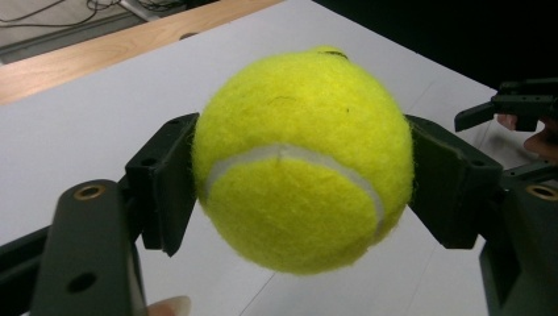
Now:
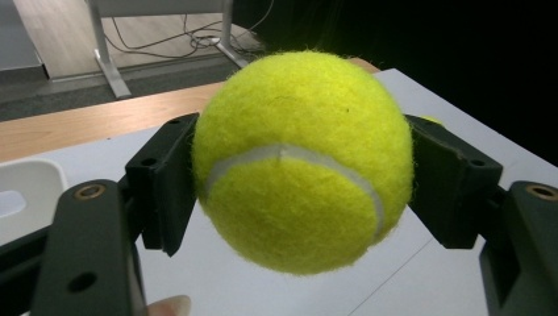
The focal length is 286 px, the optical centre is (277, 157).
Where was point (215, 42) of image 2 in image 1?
[117, 0]
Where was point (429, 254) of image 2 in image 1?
hidden
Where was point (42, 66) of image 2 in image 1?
out of view
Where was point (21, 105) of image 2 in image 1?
out of view
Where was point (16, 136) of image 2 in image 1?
out of view
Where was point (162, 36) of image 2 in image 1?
[47, 0]
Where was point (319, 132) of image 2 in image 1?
moved
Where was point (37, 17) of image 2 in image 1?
out of view
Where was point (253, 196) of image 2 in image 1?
moved
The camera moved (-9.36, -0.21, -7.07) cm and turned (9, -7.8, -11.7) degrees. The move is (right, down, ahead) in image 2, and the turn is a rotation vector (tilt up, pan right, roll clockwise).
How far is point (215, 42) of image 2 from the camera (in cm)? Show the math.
Same point in image 1: (117, 0)
Lens distortion: small
Without the rotation = (117, 0) rotated by (-9, 7.8, 11.7) degrees = (200, 39)
Parallax in x = 200 - 215 = -15 px
Pixels from centre = 200 - 277 = -77 px
Depth = (focal length * move right - pixels from centre * move ahead) / parallax = (286 * (-9.36) - (-77) * (-7.07)) / (-15) = (-2676.96 - 544.39) / (-15) = -3221.35 / (-15) = 214.8 cm
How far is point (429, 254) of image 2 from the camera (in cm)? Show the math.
Same point in image 1: hidden, so can't triangulate
Estimated depth ≈ 30.3 cm
